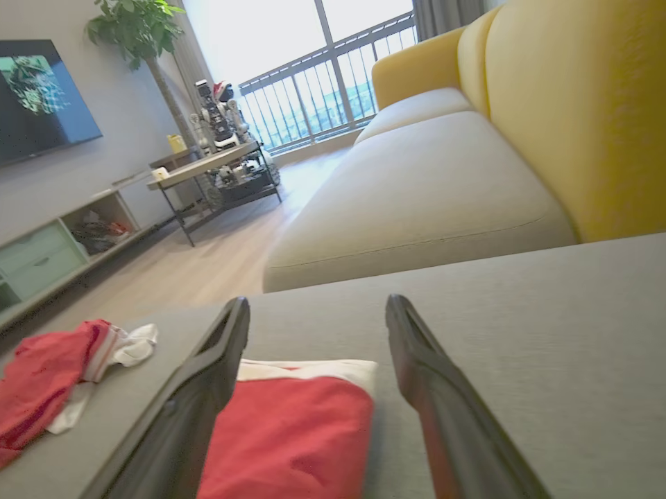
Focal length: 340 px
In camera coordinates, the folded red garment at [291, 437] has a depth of 0.18 m.
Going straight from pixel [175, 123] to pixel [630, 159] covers 3.41 m.
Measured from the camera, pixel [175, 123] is 3.10 m away.
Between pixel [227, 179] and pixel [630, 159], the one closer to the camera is pixel [630, 159].
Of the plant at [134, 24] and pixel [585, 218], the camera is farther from the plant at [134, 24].
